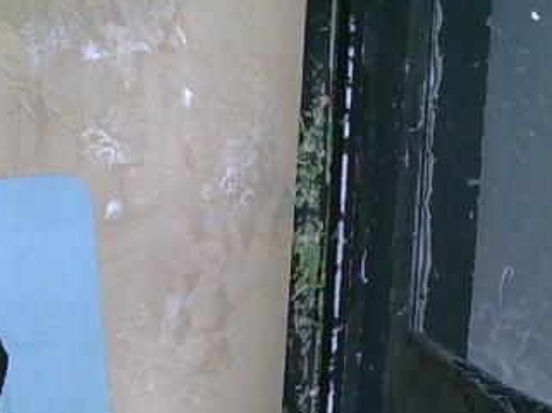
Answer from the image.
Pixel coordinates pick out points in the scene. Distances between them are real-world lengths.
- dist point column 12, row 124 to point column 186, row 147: 88 mm
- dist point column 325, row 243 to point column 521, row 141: 175 mm
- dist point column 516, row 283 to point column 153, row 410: 275 mm
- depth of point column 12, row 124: 303 mm
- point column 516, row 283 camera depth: 479 mm
